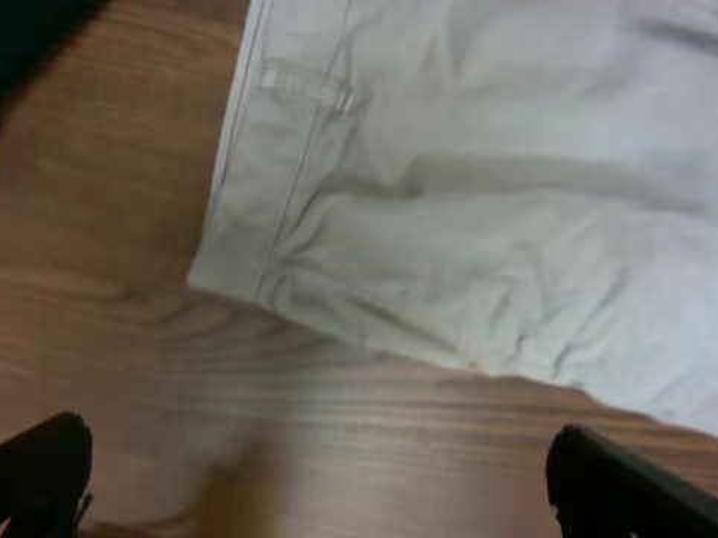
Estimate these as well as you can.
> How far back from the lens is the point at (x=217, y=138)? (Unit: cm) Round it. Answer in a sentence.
The z-distance from the camera to the point at (x=217, y=138) is 27 cm.
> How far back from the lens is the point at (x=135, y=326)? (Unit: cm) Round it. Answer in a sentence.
The z-distance from the camera to the point at (x=135, y=326) is 30 cm.
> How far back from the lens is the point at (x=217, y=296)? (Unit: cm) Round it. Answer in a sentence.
The z-distance from the camera to the point at (x=217, y=296) is 30 cm.
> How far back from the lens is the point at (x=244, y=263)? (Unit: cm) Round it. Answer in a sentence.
The z-distance from the camera to the point at (x=244, y=263) is 27 cm.
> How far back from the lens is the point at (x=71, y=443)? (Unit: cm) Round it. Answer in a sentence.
The z-distance from the camera to the point at (x=71, y=443) is 9 cm.
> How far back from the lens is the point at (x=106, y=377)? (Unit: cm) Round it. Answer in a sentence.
The z-distance from the camera to the point at (x=106, y=377) is 31 cm.
